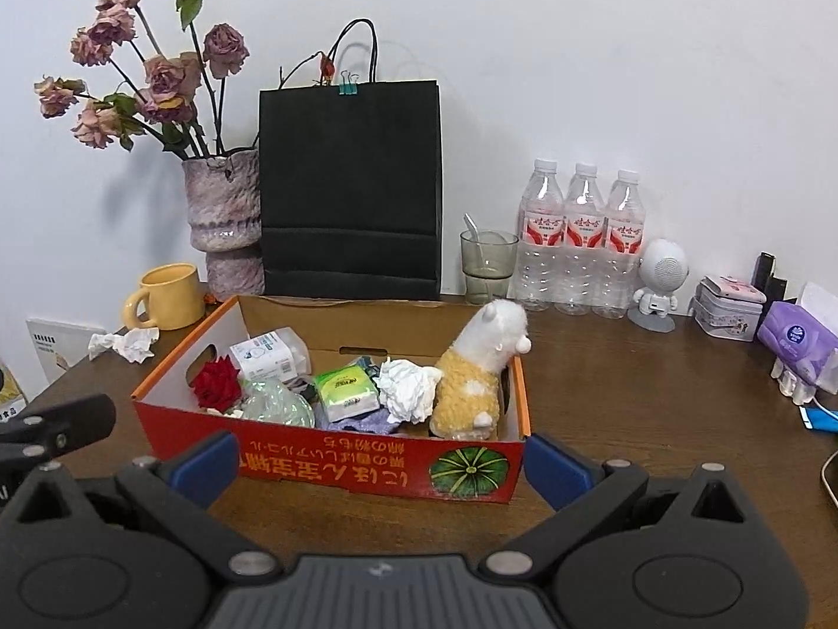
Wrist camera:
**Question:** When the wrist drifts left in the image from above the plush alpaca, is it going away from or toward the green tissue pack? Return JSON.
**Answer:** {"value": "toward"}

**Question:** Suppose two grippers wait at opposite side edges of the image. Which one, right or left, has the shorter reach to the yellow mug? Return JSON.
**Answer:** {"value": "left"}

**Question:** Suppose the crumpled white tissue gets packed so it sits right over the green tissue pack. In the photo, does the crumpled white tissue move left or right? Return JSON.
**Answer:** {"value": "right"}

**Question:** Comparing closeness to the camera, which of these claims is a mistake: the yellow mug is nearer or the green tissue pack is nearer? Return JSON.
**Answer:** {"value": "the yellow mug is nearer"}

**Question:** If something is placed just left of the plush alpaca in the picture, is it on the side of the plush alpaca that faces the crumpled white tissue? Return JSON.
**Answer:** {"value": "yes"}

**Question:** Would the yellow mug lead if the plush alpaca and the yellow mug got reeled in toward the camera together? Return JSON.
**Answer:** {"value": "no"}

